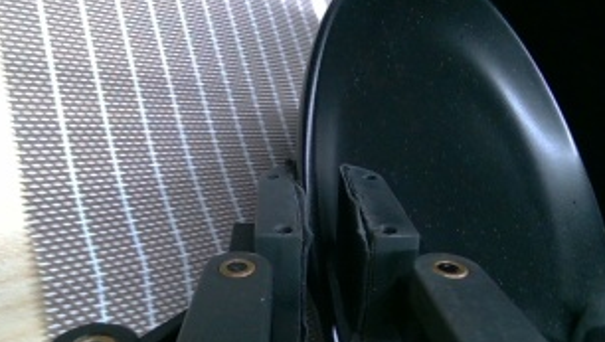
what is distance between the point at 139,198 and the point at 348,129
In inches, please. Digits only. 3.1
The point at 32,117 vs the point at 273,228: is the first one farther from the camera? Yep
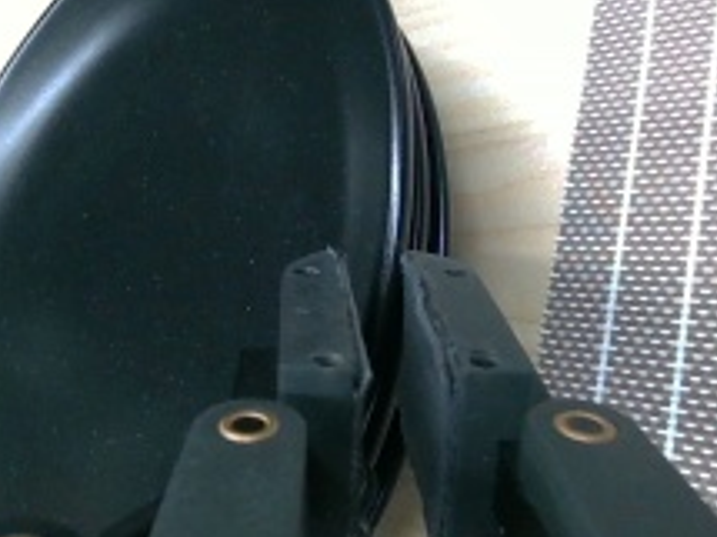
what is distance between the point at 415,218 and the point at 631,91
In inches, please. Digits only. 2.4
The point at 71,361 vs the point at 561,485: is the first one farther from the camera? Yep
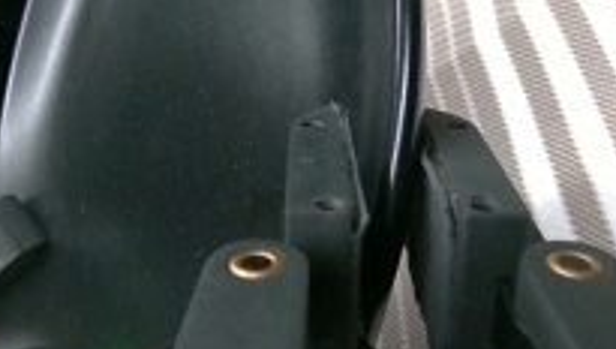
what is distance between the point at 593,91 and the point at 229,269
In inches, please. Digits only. 7.8
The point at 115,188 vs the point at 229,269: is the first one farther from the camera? Yep
